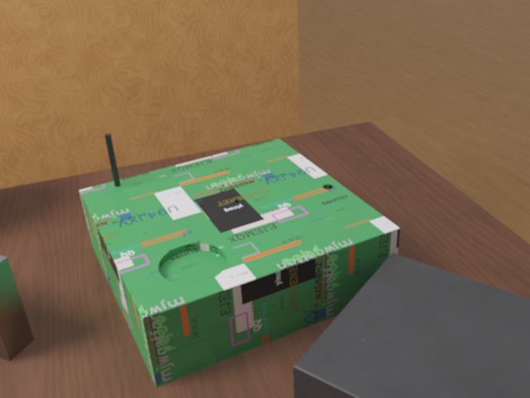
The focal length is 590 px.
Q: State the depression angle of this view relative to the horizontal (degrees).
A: 30
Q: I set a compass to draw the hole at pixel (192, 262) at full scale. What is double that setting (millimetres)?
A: 47
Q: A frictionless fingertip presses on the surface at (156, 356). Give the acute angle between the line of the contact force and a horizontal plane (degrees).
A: 0
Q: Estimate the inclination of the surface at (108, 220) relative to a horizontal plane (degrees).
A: 0
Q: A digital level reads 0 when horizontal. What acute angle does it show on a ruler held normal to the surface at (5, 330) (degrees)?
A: 0
